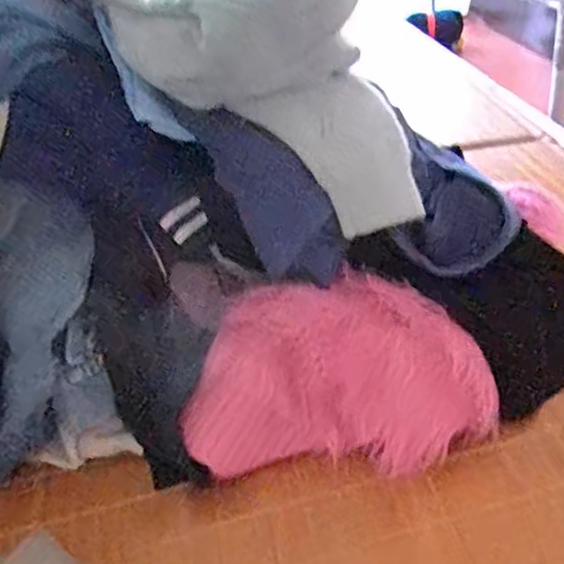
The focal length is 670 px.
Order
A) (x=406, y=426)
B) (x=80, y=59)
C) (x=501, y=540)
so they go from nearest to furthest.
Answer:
(x=501, y=540), (x=406, y=426), (x=80, y=59)

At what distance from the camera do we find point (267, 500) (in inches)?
22.34

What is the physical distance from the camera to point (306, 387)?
0.58m

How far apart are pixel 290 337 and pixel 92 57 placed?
1.072 ft

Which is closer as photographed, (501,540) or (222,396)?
(501,540)

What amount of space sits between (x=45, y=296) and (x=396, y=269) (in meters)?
0.32

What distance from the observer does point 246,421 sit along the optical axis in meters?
0.58

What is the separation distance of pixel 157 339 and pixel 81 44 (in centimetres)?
28.6

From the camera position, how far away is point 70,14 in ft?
2.07

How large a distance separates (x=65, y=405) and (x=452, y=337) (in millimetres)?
342

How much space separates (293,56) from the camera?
22.68 inches

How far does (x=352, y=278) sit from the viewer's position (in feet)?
2.04

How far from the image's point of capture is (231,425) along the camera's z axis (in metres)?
0.57

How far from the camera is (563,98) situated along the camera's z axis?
1261mm

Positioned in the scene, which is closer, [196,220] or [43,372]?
[43,372]

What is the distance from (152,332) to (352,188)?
0.752ft

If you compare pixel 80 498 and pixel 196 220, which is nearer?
pixel 80 498

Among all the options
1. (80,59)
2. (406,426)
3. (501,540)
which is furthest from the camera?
(80,59)

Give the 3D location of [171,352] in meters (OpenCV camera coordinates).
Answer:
(-0.103, 0.066, 0.638)

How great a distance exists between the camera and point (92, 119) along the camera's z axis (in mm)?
637

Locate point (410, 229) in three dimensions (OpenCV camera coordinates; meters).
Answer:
(0.120, -0.049, 0.616)

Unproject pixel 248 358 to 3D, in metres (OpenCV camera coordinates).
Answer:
(-0.028, 0.066, 0.589)

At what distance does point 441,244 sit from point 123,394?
12.68 inches
